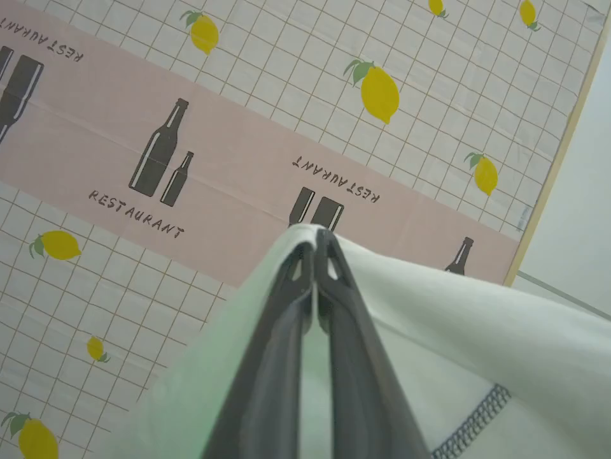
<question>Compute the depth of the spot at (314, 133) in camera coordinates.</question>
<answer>I'd say 58.8 cm.</answer>
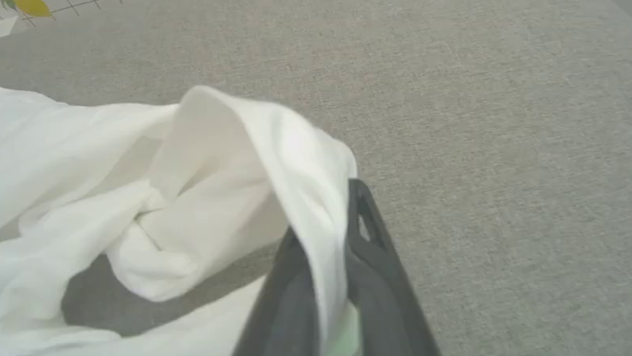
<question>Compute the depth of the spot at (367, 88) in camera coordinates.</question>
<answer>I'd say 23.7 cm.</answer>
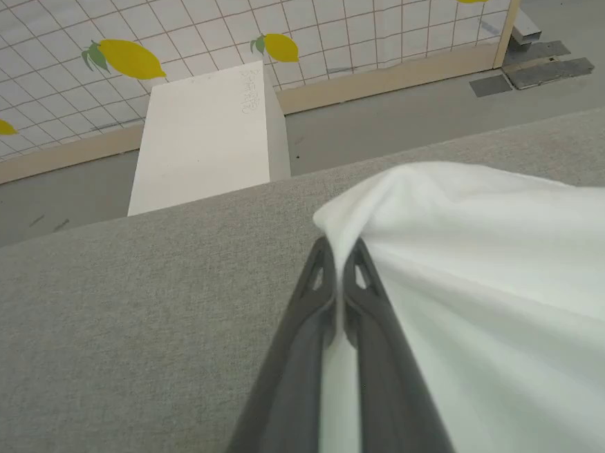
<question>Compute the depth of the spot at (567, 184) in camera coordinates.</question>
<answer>I'd say 16.0 cm.</answer>
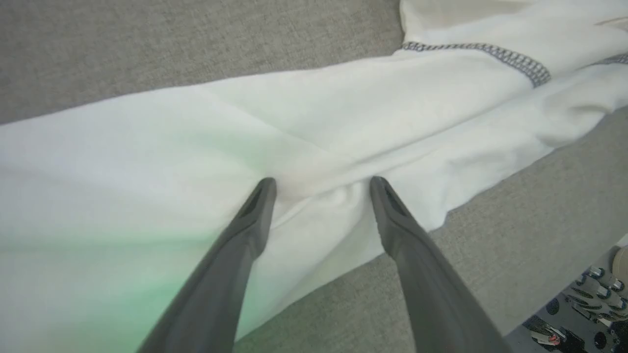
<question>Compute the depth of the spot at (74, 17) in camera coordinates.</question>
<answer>I'd say 9.8 cm.</answer>
